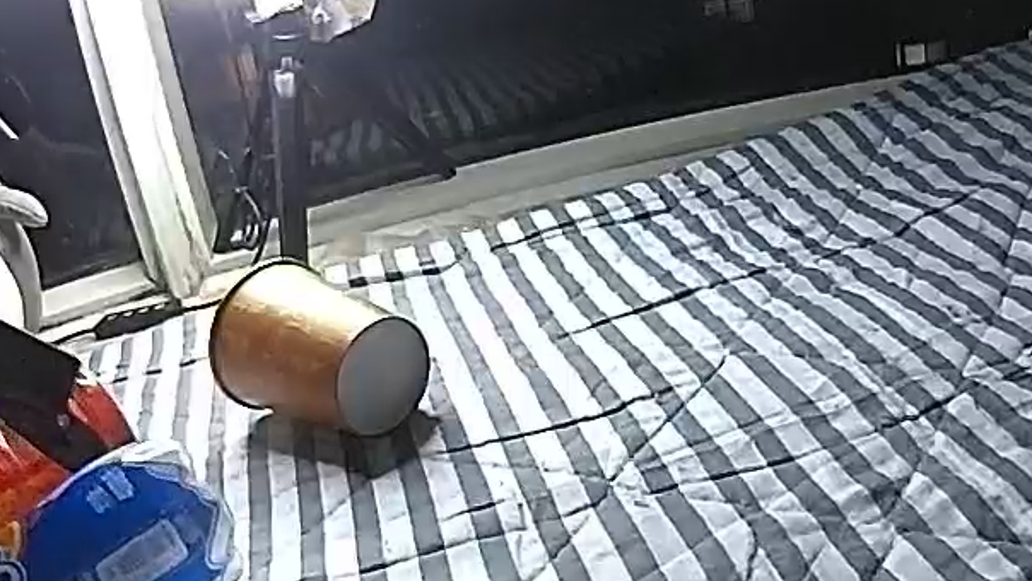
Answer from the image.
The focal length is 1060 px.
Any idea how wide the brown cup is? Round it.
2 inches
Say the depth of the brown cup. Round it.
17 inches
